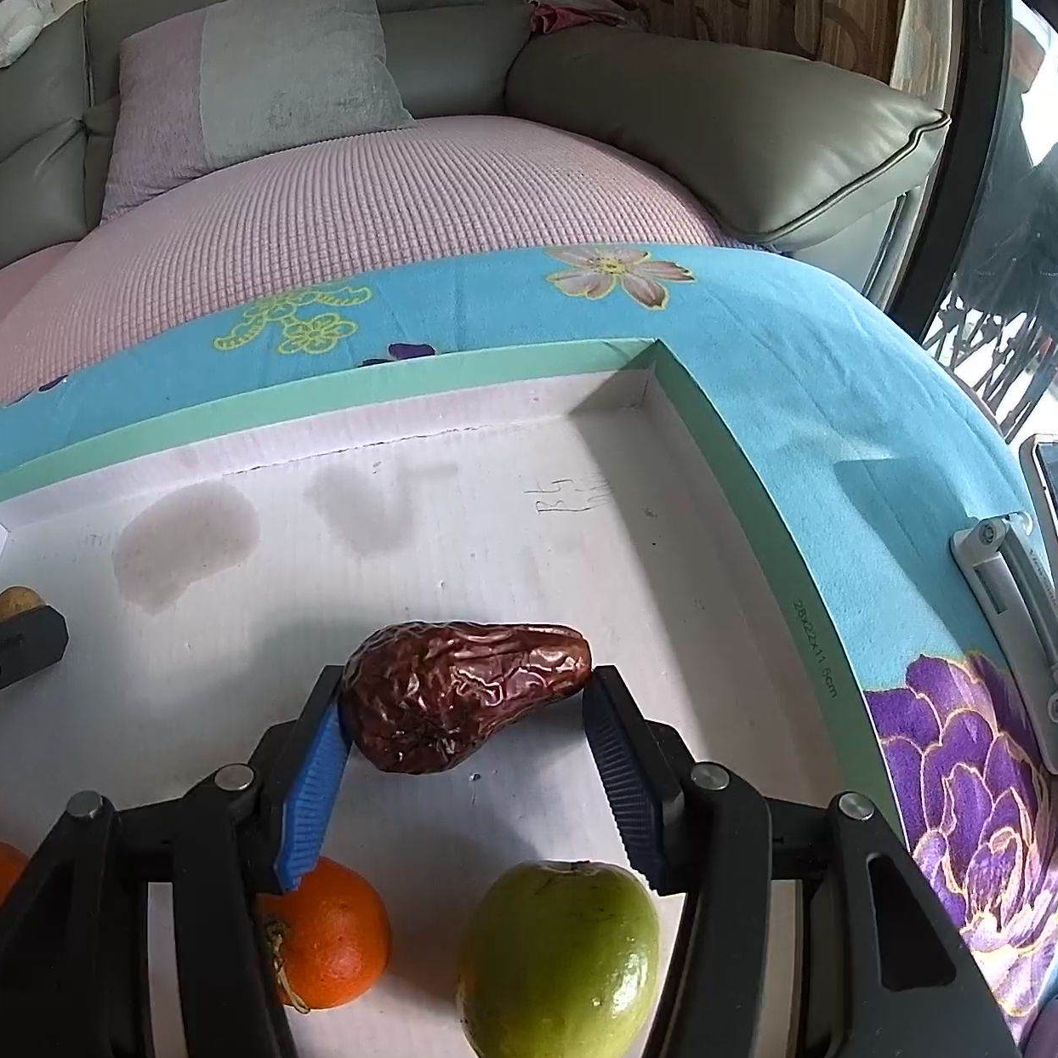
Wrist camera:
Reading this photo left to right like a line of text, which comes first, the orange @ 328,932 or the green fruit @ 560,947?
The orange.
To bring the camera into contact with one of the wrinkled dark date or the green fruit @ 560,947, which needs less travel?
The green fruit.
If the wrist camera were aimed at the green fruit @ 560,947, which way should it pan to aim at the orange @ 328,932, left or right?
Left.
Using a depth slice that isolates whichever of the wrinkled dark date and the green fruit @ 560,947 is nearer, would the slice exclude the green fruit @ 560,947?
No.
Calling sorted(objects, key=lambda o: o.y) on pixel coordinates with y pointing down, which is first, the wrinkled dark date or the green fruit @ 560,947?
The wrinkled dark date.
